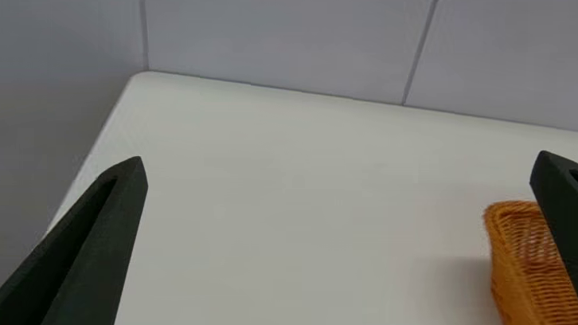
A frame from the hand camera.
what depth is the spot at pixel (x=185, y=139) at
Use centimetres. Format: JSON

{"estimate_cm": 68.8}

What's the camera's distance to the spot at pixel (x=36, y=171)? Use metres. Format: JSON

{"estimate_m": 1.007}

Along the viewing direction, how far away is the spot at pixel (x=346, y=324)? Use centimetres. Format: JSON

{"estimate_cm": 49.6}

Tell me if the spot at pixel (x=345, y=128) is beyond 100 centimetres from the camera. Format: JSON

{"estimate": false}

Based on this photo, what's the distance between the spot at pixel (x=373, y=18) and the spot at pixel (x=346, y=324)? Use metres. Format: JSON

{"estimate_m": 0.436}

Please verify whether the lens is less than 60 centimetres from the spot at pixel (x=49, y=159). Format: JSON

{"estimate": false}

